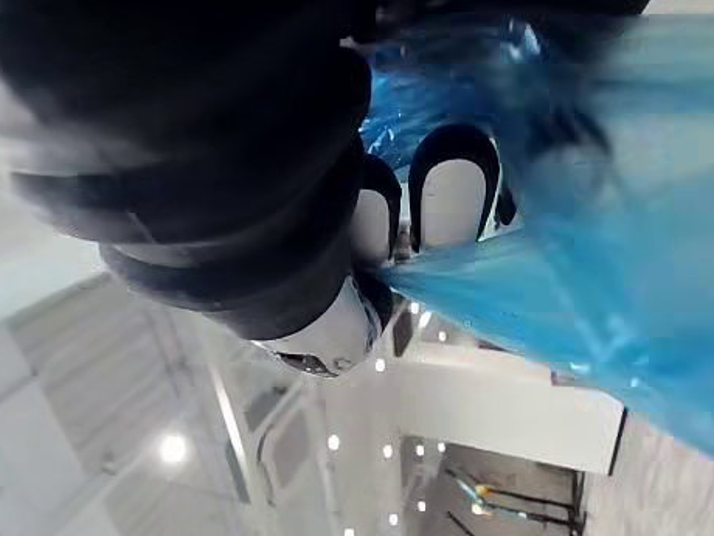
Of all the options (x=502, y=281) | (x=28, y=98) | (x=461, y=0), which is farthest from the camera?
(x=502, y=281)

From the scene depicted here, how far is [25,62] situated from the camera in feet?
0.121

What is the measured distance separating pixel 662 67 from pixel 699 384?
0.047 metres

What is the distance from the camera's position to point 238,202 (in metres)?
0.048

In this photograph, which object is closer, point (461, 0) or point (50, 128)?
point (50, 128)

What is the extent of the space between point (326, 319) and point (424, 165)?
1.29 inches

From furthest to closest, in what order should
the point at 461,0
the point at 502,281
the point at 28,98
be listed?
the point at 502,281 → the point at 461,0 → the point at 28,98

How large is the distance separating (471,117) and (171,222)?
2.24 inches

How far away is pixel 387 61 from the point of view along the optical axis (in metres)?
0.078

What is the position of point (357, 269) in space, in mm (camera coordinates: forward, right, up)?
(94, 0, 0)

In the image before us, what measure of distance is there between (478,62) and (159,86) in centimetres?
5.3

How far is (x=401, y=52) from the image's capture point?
0.077 metres

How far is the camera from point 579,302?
7.8cm

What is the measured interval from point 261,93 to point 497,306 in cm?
5.8

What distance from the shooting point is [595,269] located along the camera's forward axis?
0.255 feet

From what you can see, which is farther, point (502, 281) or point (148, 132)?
point (502, 281)

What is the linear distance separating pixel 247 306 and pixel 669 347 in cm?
6.0

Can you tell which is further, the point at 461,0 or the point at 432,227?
the point at 432,227

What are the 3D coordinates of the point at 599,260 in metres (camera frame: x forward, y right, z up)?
(0.078, 0.040, 0.001)

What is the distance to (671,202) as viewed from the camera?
73 millimetres

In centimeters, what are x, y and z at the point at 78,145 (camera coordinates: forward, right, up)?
(4.2, -2.4, 1.1)

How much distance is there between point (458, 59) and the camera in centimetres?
7.6

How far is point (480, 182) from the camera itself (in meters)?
0.084
